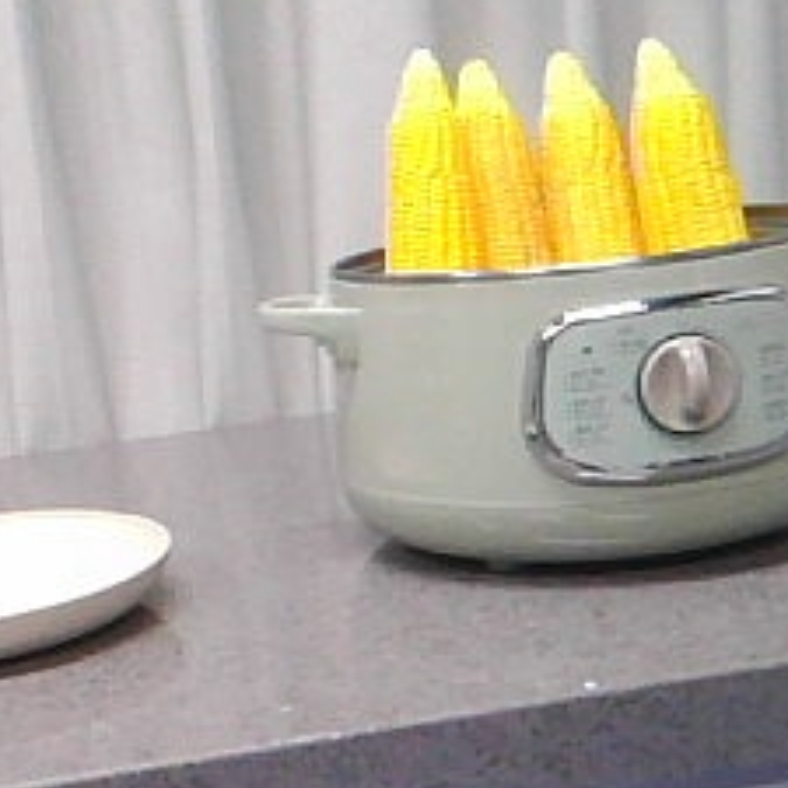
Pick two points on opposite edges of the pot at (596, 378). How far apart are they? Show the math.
Real span ≈ 12.0 cm
Opposite edges: (584, 269), (616, 558)
Apparent span = √((616 − 584)² + (558 − 269)²) = 291 px
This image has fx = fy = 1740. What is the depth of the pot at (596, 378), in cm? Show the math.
Depth = focal length × real span ÷ apparent span = 1740 × 12.0 ÷ 291 = 71.8 cm
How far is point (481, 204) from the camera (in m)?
0.852
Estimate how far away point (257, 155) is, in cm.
118.6
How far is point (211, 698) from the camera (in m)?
0.654
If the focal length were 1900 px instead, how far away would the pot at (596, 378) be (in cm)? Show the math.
Depth = focal length × real span ÷ apparent span = 1900 × 12.0 ÷ 291 = 78.4 cm
